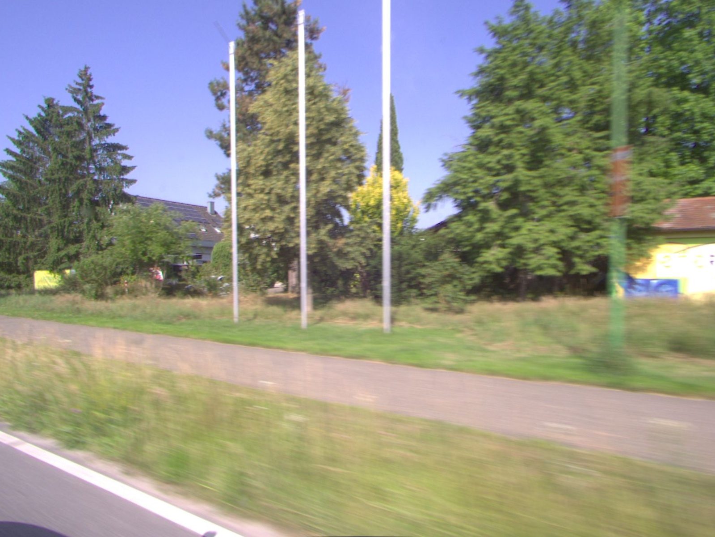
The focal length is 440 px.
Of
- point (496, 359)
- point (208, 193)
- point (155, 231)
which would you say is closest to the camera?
point (496, 359)

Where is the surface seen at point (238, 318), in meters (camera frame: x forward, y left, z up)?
(13.11, 3.55, -1.45)

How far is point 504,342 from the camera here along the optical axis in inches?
328

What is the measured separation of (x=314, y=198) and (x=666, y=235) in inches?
477

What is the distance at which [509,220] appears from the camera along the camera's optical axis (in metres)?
13.6

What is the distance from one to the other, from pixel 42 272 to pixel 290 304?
2629 centimetres

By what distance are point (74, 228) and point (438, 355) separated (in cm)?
3547

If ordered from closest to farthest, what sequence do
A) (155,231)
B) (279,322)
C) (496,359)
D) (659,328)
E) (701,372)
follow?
1. (701,372)
2. (496,359)
3. (659,328)
4. (279,322)
5. (155,231)

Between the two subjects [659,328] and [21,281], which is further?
[21,281]

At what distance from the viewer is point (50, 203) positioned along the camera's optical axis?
3617 cm

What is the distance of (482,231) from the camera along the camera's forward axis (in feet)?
46.7

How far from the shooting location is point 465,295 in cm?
1385

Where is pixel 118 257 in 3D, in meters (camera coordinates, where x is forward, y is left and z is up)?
(21.20, 11.55, 0.51)

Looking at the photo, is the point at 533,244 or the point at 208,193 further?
the point at 208,193

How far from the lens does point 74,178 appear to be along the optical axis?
3385 cm

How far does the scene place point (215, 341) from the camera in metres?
9.65

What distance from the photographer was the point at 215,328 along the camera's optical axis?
12.0m

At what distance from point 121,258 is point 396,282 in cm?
1330

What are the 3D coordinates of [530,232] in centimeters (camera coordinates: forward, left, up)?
(1392, -550, 109)

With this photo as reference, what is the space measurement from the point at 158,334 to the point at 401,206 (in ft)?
39.8

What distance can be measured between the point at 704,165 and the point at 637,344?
16475mm

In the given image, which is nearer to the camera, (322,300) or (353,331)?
(353,331)

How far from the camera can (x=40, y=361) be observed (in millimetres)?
5133
